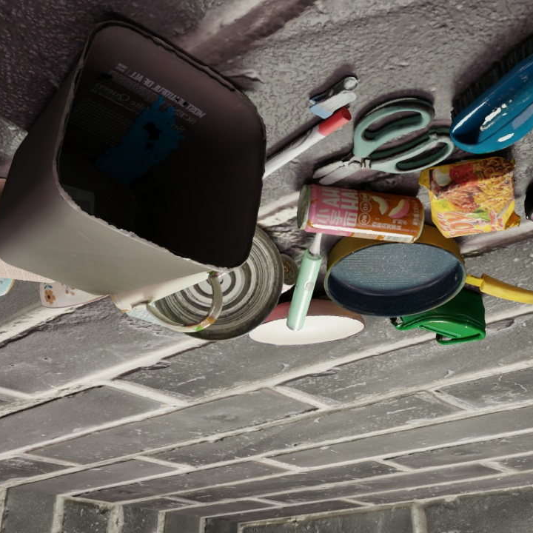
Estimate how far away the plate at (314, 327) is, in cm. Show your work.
Opposite edges: (248, 334), (364, 322)
True span across the view: about 18.9 cm
Apparent span = sqrt((364 - 248)^2 + (334 - 322)^2) = 117 px
Focal length: about 680 px
Distance from the camera = focal length * true span / apparent span = 680 * 18.9 / 117 = 109.8 cm
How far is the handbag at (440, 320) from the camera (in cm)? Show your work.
Opposite edges: (396, 328), (480, 294)
True span across the view: about 14.6 cm
Apparent span = sqrt((480 - 396)^2 + (328 - 294)^2) = 91 px
Distance from the camera = focal length * true span / apparent span = 680 * 14.6 / 91 = 109.1 cm
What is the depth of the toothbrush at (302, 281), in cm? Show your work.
Opposite edges: (320, 232), (291, 330)
True span across the view: about 13.9 cm
Apparent span = sqrt((320 - 291)^2 + (330 - 232)^2) = 102 px
Distance from the camera = focal length * true span / apparent span = 680 * 13.9 / 102 = 92.7 cm
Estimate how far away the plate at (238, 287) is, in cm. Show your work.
Opposite edges: (166, 320), (274, 242)
True span across the view: about 17.9 cm
Apparent span = sqrt((274 - 166)^2 + (320 - 242)^2) = 133 px
Distance from the camera = focal length * true span / apparent span = 680 * 17.9 / 133 = 91.5 cm
